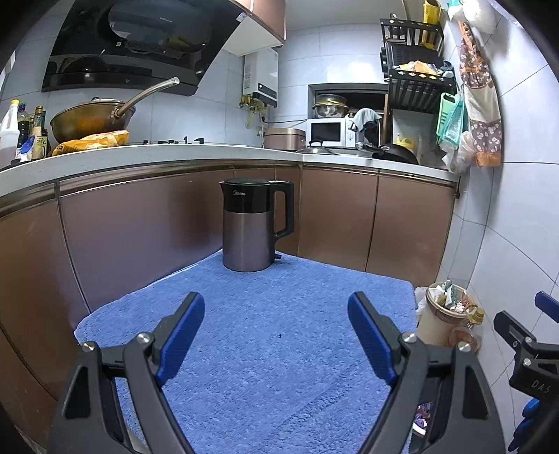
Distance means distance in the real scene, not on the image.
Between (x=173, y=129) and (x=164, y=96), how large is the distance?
0.694 feet

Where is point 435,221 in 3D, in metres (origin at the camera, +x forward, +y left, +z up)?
(0.914, -0.845, 0.070)

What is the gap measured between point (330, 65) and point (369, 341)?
79.38 inches

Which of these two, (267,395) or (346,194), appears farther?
(346,194)

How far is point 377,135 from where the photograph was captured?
129.0 centimetres

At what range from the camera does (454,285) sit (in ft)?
2.560

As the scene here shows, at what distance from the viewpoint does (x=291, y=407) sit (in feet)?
0.698

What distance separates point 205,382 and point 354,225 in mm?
1094

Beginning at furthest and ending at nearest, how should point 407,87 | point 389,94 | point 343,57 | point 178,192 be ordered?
1. point 343,57
2. point 389,94
3. point 407,87
4. point 178,192

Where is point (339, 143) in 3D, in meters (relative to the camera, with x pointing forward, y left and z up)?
(1.520, -0.482, 0.708)

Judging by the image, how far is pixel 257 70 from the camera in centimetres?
127.3

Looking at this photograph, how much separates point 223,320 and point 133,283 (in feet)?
0.868

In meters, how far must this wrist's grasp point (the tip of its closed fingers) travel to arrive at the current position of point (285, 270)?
0.465

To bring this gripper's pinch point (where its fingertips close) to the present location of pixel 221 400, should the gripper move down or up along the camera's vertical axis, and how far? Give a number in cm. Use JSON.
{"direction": "down", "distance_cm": 18.9}

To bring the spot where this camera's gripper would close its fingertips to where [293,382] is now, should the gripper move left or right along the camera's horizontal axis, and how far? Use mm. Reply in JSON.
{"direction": "right", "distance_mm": 23}

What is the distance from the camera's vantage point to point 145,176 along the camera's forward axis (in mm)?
428

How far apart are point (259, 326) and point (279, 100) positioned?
6.179 ft

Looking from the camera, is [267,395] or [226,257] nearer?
[267,395]

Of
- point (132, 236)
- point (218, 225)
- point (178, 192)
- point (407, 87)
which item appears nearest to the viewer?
point (132, 236)

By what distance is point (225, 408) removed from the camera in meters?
0.205

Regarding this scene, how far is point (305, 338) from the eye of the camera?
34.4cm

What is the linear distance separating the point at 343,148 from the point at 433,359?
65.52 inches

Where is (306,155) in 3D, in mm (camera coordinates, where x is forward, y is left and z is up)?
(1173, -167, 453)

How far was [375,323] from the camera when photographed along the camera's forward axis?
83 mm

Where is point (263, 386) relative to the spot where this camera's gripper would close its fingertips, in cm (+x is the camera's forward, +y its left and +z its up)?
(11.6, 1.9, -18.0)

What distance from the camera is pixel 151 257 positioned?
0.480m

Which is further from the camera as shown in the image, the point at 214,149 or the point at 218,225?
the point at 218,225
